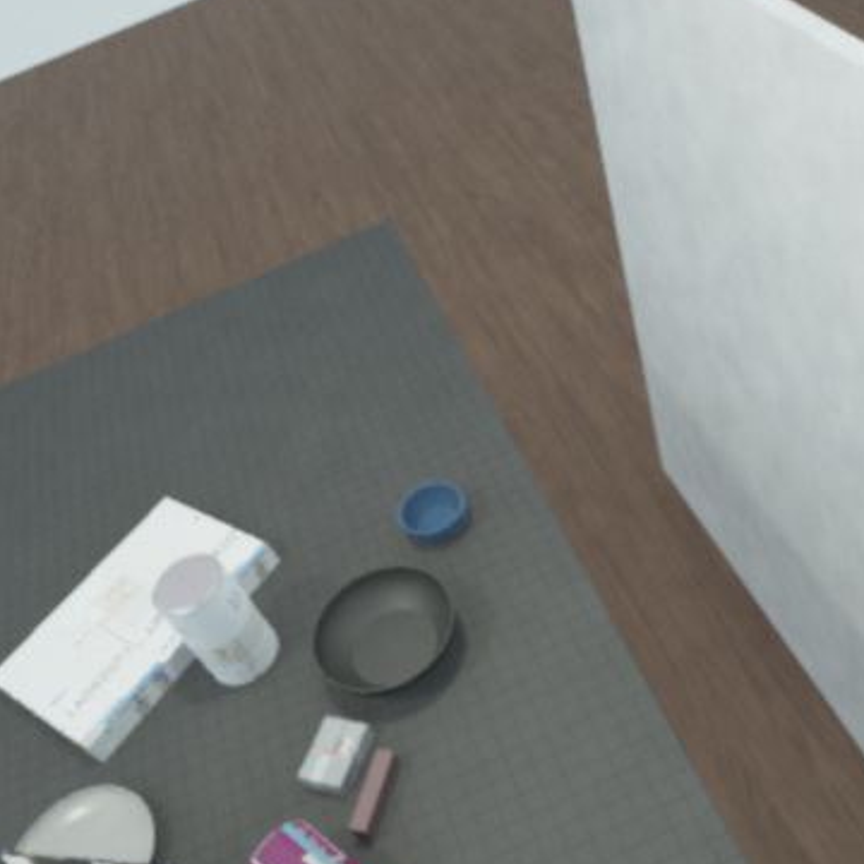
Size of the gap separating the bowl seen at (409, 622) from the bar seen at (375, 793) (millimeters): 45
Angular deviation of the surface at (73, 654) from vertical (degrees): 90
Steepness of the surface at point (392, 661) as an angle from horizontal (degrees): 0
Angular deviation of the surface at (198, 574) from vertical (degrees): 90
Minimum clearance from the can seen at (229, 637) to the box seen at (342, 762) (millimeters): 97
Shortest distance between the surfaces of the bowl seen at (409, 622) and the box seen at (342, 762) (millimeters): 22
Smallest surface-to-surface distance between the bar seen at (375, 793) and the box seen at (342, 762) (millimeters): 20
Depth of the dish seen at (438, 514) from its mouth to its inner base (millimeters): 25
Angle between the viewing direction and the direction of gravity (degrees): 49
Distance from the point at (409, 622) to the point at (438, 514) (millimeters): 131
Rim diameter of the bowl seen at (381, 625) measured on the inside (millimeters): 127
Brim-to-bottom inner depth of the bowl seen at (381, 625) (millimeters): 34
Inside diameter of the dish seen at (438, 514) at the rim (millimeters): 60
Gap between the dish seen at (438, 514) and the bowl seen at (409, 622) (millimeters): 47
